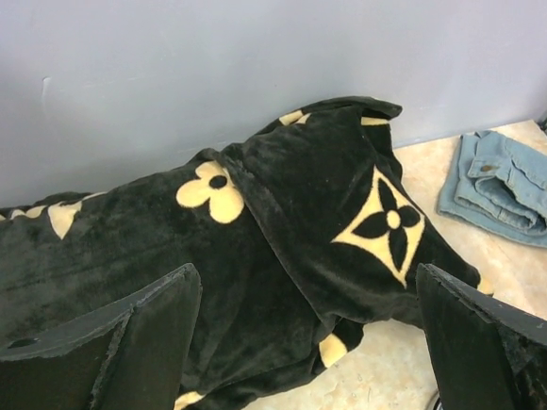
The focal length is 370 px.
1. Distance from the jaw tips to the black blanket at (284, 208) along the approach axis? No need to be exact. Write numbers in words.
twenty-one centimetres
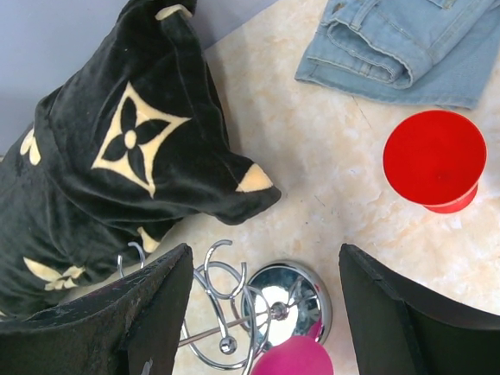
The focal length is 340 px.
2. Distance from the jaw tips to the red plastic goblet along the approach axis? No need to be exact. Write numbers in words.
fourteen centimetres
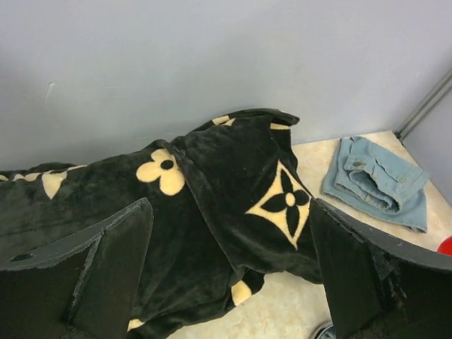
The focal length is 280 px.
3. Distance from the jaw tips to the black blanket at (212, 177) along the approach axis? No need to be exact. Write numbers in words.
twenty centimetres
